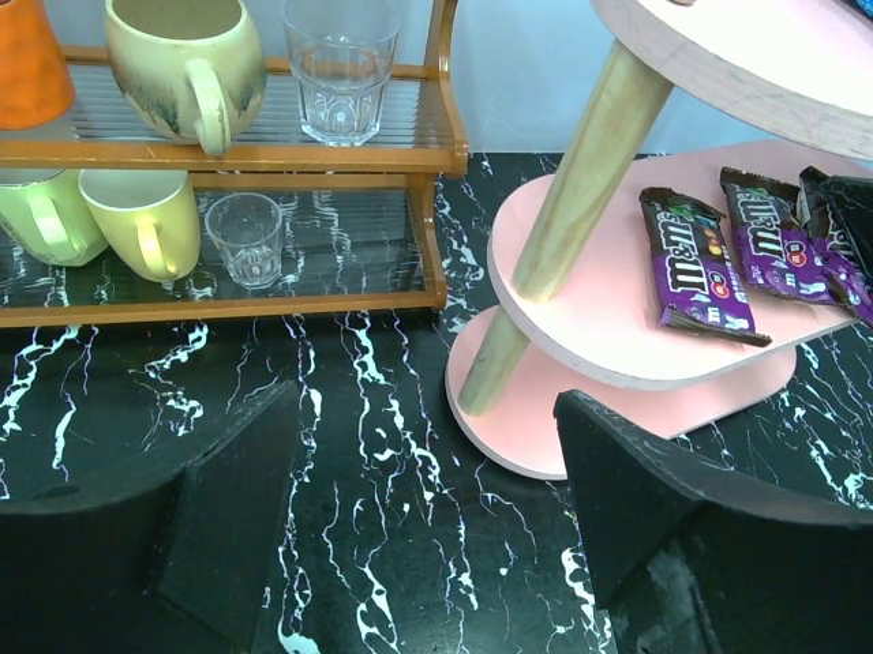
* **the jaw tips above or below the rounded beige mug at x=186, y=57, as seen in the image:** Below.
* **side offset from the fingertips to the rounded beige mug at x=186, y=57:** Left by 15.8 cm.
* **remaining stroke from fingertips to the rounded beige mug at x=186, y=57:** 26.2 cm.
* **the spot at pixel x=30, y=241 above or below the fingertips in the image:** Above.
